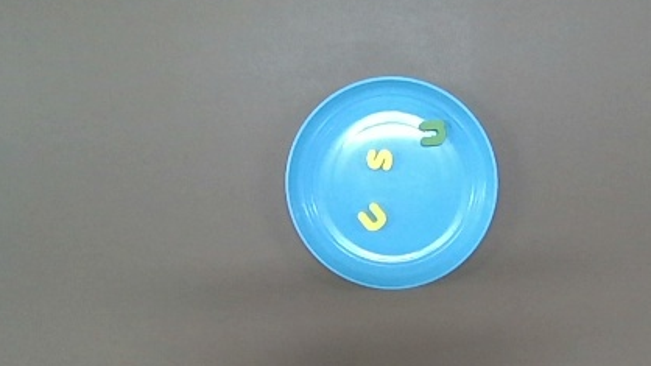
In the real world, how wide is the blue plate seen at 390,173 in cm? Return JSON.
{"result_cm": 19.7}
